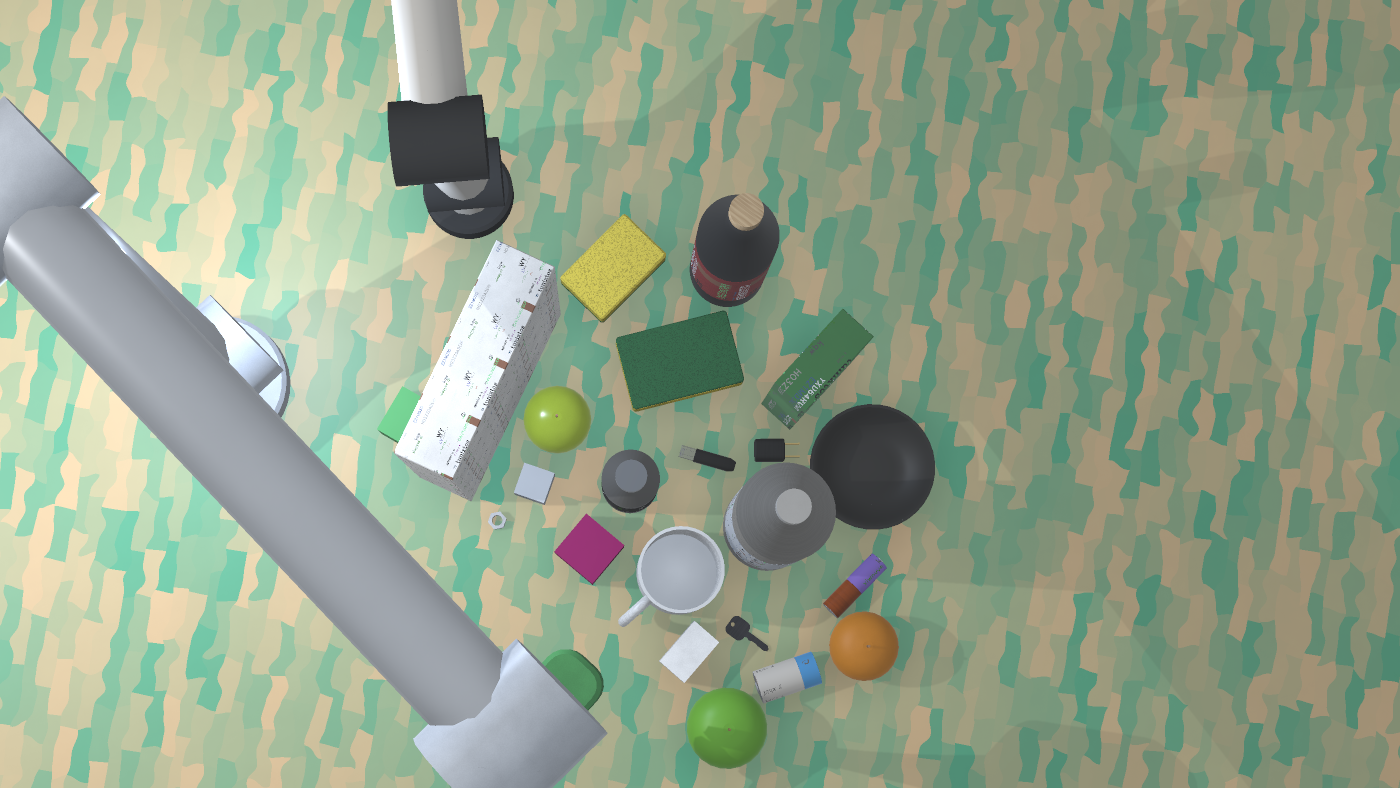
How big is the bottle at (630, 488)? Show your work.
Actual size ~ 5.9 cm
Endpoints: (630, 450), (630, 512)
Size in the image = 512 - 450 = 62 px
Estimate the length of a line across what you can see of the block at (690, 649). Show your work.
Actual size ~ 5.1 cm
Endpoints: (672, 671), (706, 631)
Size in the image = sqrt((706 - 672)**2 + (671 - 631)**2) = 52 px
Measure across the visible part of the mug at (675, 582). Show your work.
Actual size ~ 8.2 cm
Endpoints: (637, 570), (715, 596)
Size in the image = sqrt((715 - 637)**2 + (596 - 570)**2) = 82 px
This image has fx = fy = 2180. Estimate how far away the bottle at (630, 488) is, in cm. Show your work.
Distance from the camera = focal length * actual size / size in the image = 2180 * 5.9 / 62 = 207.5 cm
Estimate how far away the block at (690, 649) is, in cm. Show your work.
Distance from the camera = focal length * actual size / size in the image = 2180 * 5.1 / 52 = 213.8 cm
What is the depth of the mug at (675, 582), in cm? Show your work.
Distance from the camera = focal length * actual size / size in the image = 2180 * 8.2 / 82 = 218.0 cm
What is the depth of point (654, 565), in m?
2.153
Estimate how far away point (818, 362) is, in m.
2.006
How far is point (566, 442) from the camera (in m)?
2.117
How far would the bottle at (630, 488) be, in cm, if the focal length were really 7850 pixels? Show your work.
Distance from the camera = focal length * actual size / size in the image = 7850 * 5.9 / 62 = 747.0 cm
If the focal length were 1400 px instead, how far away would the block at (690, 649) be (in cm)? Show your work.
Distance from the camera = focal length * actual size / size in the image = 1400 * 5.1 / 52 = 137.3 cm
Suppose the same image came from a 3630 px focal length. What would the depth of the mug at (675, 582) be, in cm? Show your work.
Distance from the camera = focal length * actual size / size in the image = 3630 * 8.2 / 82 = 363.0 cm
